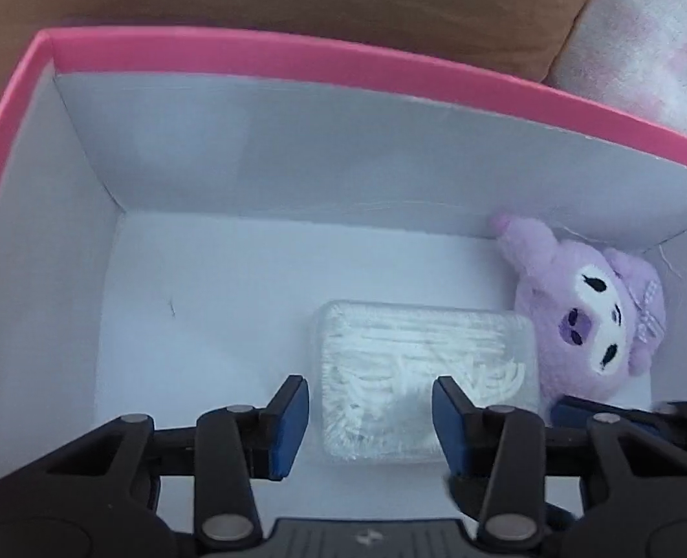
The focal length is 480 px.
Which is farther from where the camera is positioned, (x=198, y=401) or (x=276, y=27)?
(x=198, y=401)

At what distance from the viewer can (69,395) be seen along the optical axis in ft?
0.482

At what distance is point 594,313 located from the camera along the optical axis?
18.7 centimetres

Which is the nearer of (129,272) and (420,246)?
(129,272)

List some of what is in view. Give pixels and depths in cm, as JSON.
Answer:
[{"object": "pink box", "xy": [363, 53], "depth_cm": 11.5}, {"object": "purple plush toy", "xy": [588, 314], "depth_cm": 18.6}]

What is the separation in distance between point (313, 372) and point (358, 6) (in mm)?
136

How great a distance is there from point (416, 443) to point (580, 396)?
0.257 ft

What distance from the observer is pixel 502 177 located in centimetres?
17.1

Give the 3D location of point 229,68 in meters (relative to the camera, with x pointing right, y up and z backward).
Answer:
(-0.030, 0.055, -0.117)

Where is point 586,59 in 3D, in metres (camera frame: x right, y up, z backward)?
(0.105, 0.096, -0.175)

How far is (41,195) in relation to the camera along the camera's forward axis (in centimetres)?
11.9

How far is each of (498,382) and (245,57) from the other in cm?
14.4

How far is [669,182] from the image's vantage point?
0.164 metres

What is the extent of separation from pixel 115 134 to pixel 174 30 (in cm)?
5.0

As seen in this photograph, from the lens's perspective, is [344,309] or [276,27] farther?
[344,309]

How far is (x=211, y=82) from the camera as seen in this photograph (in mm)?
121

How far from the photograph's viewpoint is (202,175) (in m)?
0.172

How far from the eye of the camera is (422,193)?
0.610ft
